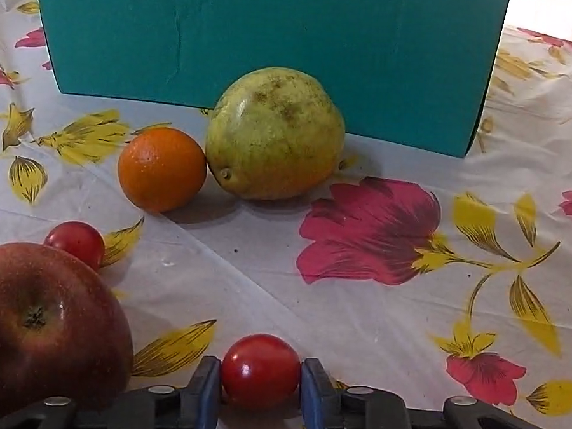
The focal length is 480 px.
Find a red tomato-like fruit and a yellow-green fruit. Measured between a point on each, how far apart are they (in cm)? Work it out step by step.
Red tomato-like fruit: pixel (259, 372), depth ≈ 13.5 cm
Yellow-green fruit: pixel (274, 136), depth ≈ 19.5 cm
Difference across the image ≈ 8.4 cm
Depth difference = 19.5 - 13.5 = 6.0 cm
Straight-line distance = √(difference across the image² + depth difference²) = √(8.4² + 6.0²) = 10.3 cm
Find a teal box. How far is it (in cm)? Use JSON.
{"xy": [161, 4], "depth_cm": 23.9}
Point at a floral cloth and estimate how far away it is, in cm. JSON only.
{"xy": [567, 274], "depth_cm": 20.0}
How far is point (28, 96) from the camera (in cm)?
31.3
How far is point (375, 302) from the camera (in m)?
0.191
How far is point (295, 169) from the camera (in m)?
0.202
